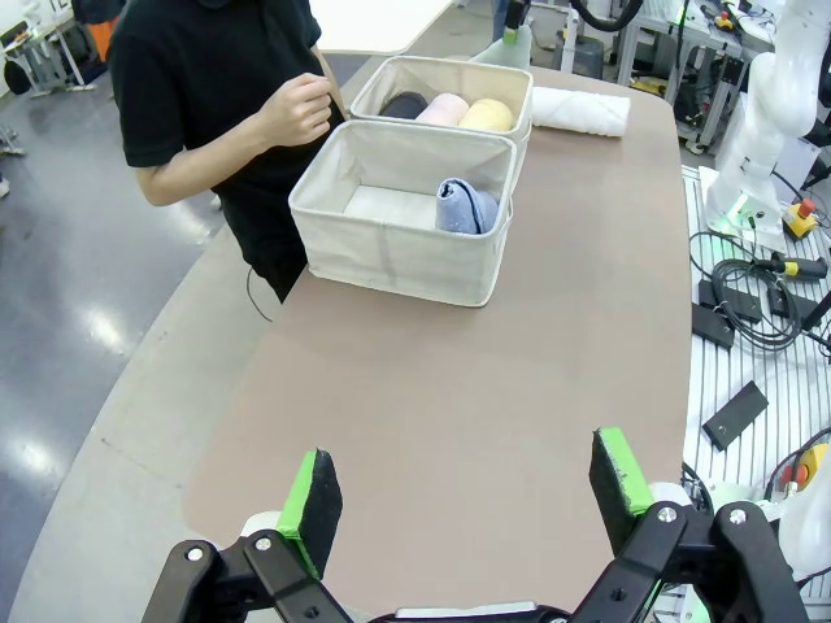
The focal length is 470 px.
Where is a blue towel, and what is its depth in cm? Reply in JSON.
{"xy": [465, 210], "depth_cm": 55.2}
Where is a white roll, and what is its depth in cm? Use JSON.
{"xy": [590, 113], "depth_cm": 82.8}
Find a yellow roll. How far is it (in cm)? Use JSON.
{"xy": [488, 116], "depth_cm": 80.0}
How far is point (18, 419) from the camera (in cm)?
152.9
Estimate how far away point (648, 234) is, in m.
0.73
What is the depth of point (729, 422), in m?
0.67
